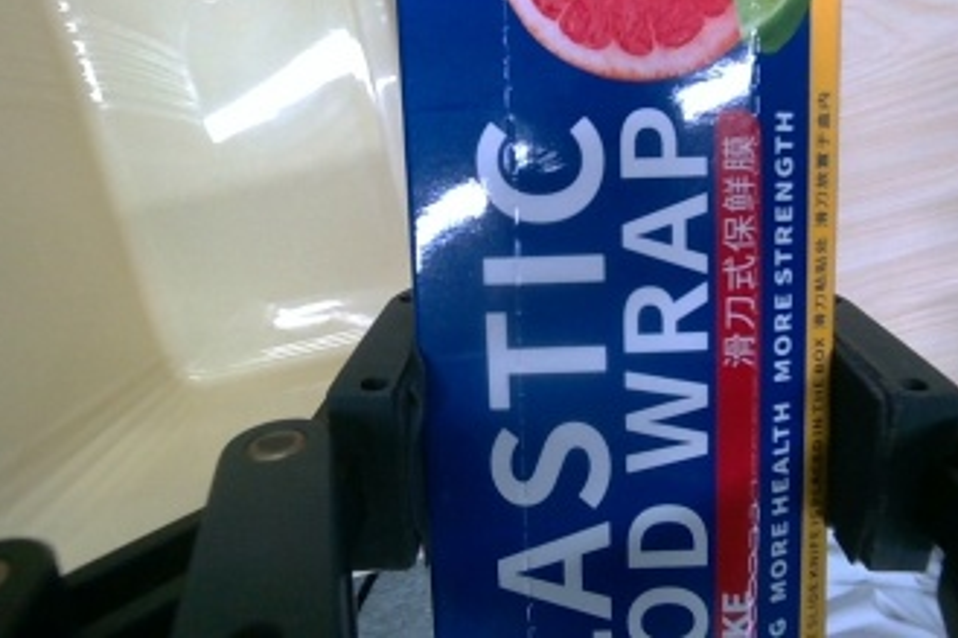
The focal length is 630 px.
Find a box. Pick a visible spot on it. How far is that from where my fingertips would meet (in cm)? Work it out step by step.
Where the fingertips would meet: at (604, 330), depth ≈ 11.4 cm
Box: at (621, 62), depth ≈ 7.6 cm
Ahead = object depth − fingertip depth = 7.6 − 11.4 = -3.8 cm
Right of the fingertips ≈ -0.1 cm
Down from the fingertips ≈ -3.5 cm
Distance = √(ahead² + right² + down²) = √((-3.8)² + (-0.1)² + (-3.5)²) = 5.2 cm
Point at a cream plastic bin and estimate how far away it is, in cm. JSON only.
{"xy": [170, 254], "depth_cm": 31.4}
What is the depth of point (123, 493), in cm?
24.2
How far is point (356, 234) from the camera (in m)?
0.329
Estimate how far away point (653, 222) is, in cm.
7.8
